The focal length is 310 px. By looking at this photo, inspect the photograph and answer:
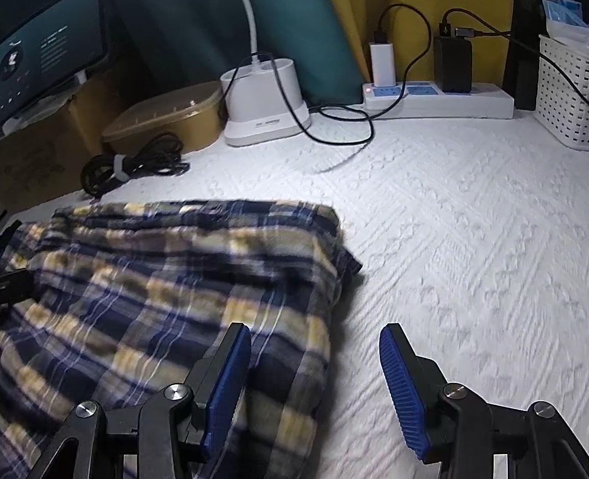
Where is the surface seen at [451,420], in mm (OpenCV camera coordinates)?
(41, 47, 65)

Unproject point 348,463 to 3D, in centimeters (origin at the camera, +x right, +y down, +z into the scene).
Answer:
(2.2, 9.7, 11.0)

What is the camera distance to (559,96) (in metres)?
0.223

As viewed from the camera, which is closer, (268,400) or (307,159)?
(268,400)

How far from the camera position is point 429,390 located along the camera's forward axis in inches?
2.94

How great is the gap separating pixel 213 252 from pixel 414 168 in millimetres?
183

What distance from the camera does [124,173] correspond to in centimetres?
33.1

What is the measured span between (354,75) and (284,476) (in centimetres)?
39.3

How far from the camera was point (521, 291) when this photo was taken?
146mm

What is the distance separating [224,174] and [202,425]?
0.264 meters

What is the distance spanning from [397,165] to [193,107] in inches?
9.06

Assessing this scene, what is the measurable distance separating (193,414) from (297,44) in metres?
0.361

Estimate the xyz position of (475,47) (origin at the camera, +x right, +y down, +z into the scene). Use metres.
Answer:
(0.213, -0.238, 0.281)

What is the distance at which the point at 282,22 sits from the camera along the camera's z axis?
0.938ft

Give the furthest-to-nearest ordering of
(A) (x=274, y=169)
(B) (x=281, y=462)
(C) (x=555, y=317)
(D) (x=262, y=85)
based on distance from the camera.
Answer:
(D) (x=262, y=85) > (A) (x=274, y=169) > (C) (x=555, y=317) > (B) (x=281, y=462)

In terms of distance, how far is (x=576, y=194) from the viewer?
18.5cm

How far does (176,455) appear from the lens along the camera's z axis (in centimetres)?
5.3

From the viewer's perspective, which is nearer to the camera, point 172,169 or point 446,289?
point 446,289

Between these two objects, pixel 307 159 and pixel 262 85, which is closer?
pixel 307 159

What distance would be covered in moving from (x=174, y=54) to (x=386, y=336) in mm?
442

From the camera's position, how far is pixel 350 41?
0.308 m

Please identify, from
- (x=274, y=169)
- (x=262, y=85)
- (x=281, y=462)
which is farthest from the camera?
(x=262, y=85)

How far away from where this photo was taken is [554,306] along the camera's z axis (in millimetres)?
132
